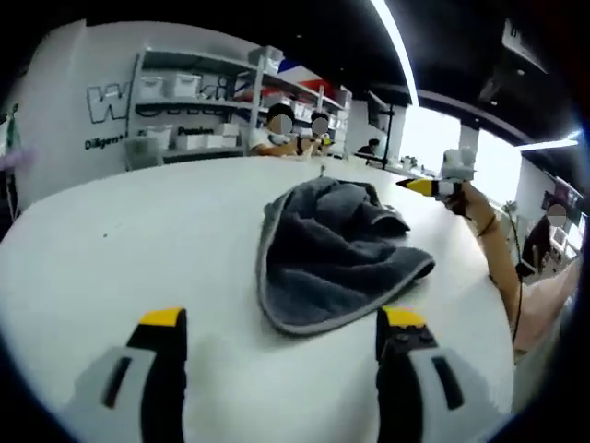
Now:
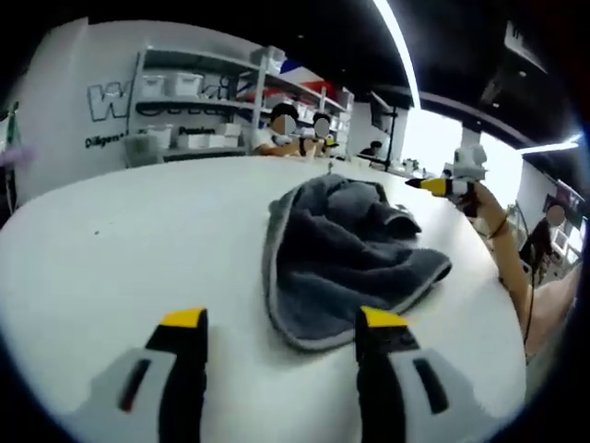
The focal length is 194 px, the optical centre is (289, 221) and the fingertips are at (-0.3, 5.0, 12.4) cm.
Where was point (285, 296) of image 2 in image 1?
[275, 288]
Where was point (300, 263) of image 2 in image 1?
[290, 261]
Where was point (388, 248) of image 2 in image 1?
[372, 247]
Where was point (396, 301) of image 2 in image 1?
[376, 295]
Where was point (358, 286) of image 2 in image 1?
[341, 281]
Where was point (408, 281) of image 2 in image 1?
[388, 277]
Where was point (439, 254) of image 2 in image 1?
[421, 252]
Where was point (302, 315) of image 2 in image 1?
[291, 306]
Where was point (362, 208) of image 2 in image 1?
[350, 209]
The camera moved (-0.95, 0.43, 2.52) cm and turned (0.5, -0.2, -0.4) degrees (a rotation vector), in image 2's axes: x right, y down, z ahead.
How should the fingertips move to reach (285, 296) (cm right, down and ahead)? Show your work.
In image 1: (275, 288)
Lens distortion: small
With the camera's turn undone = (275, 288) rotated by (-0.5, 0.2, 0.4) degrees = (275, 290)
Shift in x = 275 - 285 = -10 px
Pixels from centre = 275 - 289 = -14 px
Depth = (focal length · move right - pixels from centre · move ahead) / shift = (194 · (-0.95) - (-14) · 2.52) / (-10) = (-184.3 - (-35.28)) / (-10) = -149.02 / (-10) = 14.9 cm
Right of the camera ≈ -0.3 cm
Down from the camera ≈ 6.0 cm
From the fingertips = (right, down, depth) - fingertips = (-0.3, 6.0, 14.9) - (-0.3, 5.0, 12.4) = (0.0, 1.0, 2.5) cm
Between the fingers? no
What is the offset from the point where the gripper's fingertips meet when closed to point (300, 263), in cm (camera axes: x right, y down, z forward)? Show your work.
In image 1: (290, 261)
Lens distortion: small
With the camera's turn undone = (290, 261) rotated by (-0.5, 0.2, 0.4) degrees = (290, 263)
Shift in x = 290 - 300 = -10 px
Pixels from centre = 290 - 289 = 1 px
Depth = (focal length · move right - pixels from centre · move ahead) / shift = (194 · (-0.95) - 1 · 2.52) / (-10) = (-184.3 - 2.52) / (-10) = -186.82 / (-10) = 18.7 cm
Right of the camera = (x - centre x) · depth / focal length = (300 - 289) · 18.7 / 194 = 1.1 cm
Down from the camera = (y - centre y) · depth / focal length = (263 - 221) · 18.7 / 194 = 4.0 cm
From the fingertips = (right, down, depth) - fingertips = (1.1, 4.0, 18.7) - (-0.3, 5.0, 12.4) = (1.4, -1.0, 6.3) cm
Between the fingers? no
